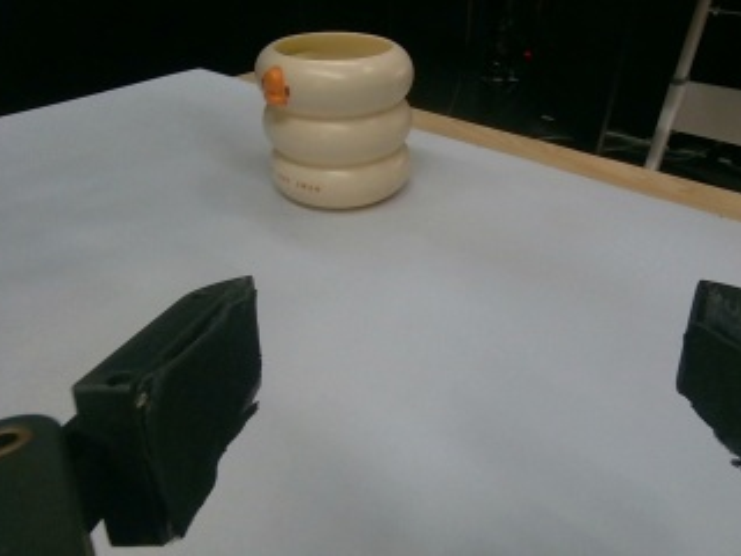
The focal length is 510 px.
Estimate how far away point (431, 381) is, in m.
0.231
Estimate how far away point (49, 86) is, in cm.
76.6
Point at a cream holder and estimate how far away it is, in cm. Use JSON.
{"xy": [334, 75], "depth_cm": 29.6}
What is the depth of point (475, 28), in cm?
150.0
